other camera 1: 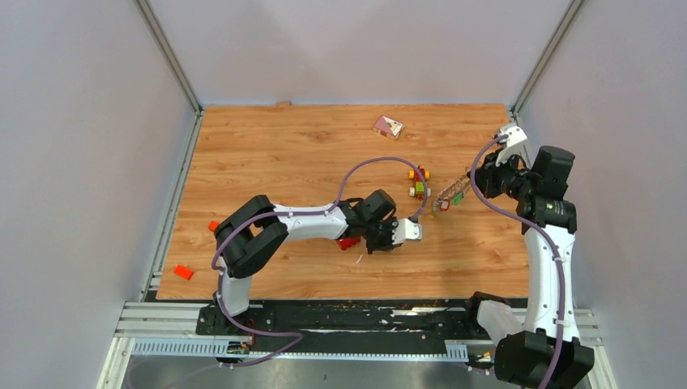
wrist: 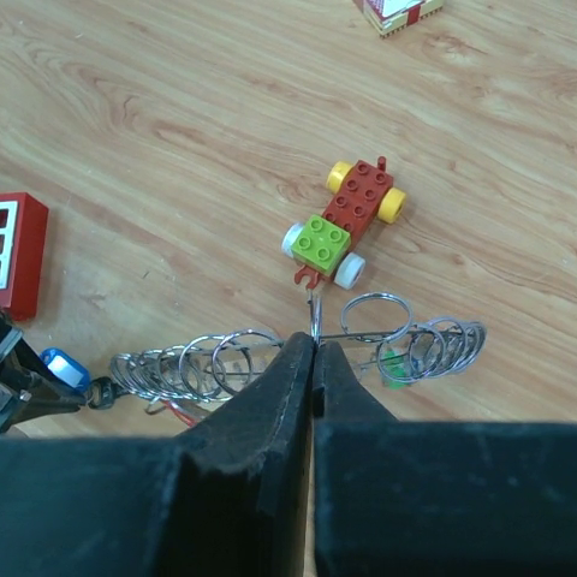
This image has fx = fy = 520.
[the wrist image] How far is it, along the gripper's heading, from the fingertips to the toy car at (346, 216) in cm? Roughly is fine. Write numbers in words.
Twenty-one centimetres
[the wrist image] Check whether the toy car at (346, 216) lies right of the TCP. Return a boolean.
True
